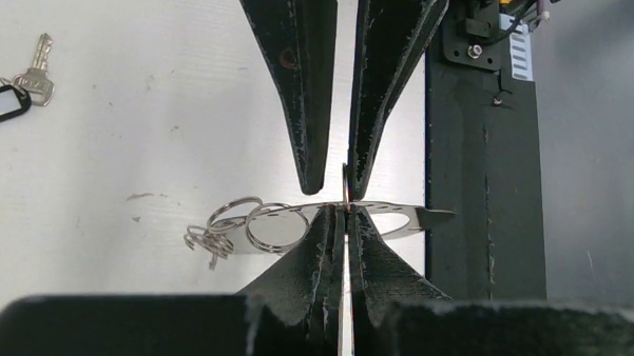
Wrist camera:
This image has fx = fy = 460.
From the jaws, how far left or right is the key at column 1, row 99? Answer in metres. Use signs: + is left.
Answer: +0.235
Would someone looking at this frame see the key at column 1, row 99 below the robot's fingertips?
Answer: no
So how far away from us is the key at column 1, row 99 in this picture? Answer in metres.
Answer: 0.305
